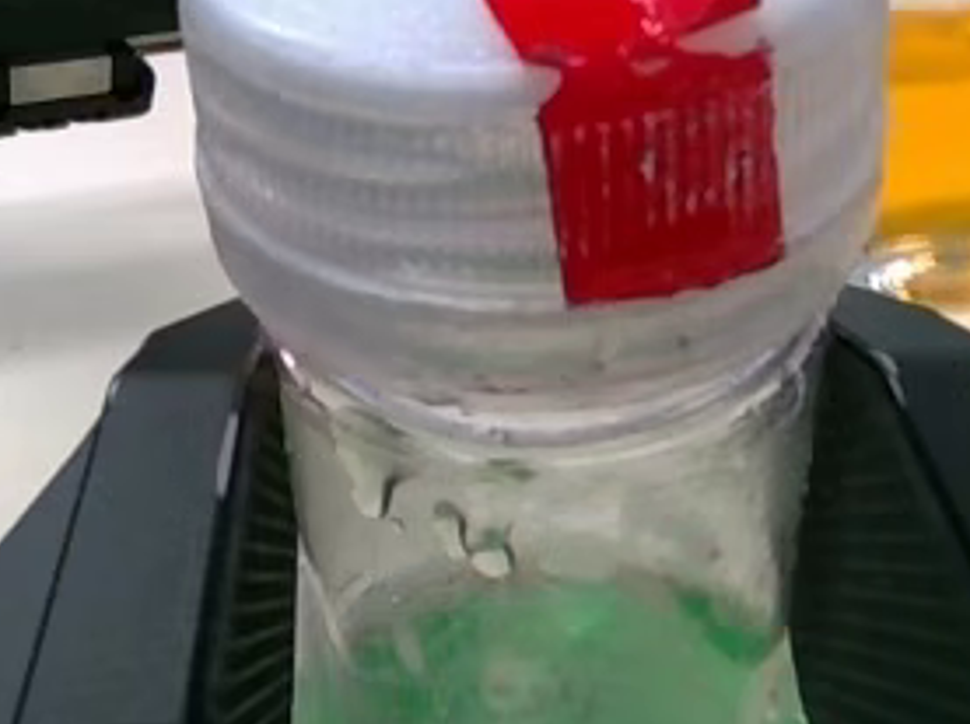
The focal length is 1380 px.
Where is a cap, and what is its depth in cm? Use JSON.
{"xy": [530, 47], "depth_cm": 6.0}
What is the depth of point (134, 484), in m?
0.07
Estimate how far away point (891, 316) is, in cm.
8.1
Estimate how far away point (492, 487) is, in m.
0.07
